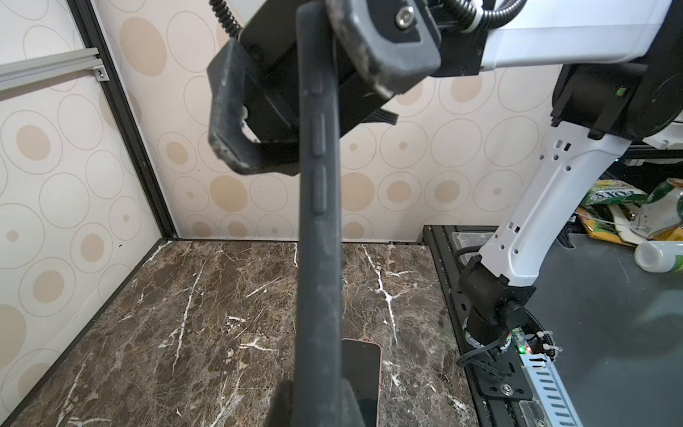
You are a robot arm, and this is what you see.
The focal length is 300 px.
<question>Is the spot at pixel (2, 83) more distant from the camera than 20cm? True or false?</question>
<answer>true</answer>
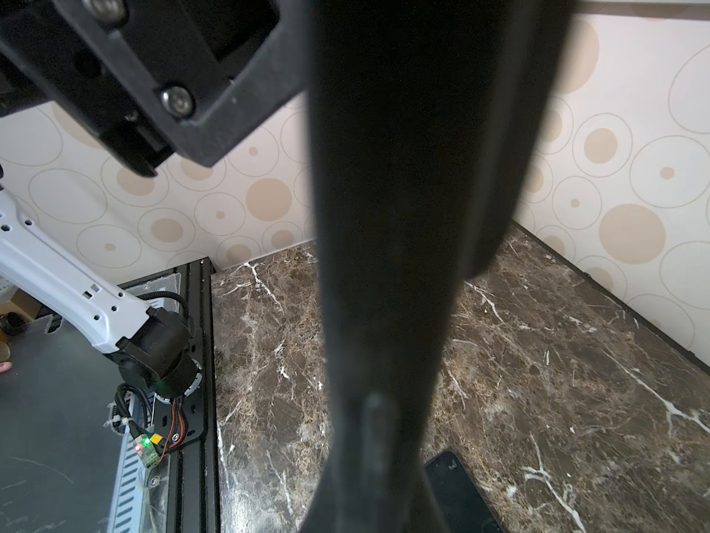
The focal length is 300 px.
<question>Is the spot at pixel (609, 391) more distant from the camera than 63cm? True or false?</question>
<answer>false</answer>
